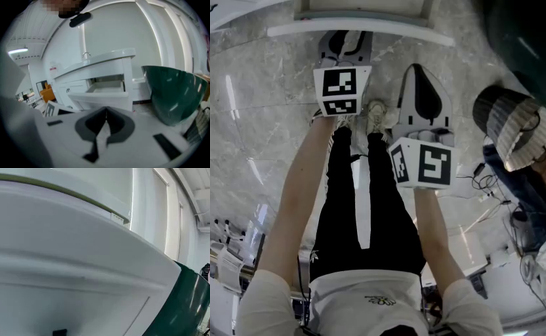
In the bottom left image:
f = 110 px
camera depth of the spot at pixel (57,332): 7.2 centimetres
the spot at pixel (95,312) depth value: 9.6 centimetres
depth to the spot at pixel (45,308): 6.6 centimetres
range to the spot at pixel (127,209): 35.6 centimetres
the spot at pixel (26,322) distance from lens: 5.5 centimetres
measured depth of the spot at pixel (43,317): 6.5 centimetres
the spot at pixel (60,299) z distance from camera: 7.4 centimetres
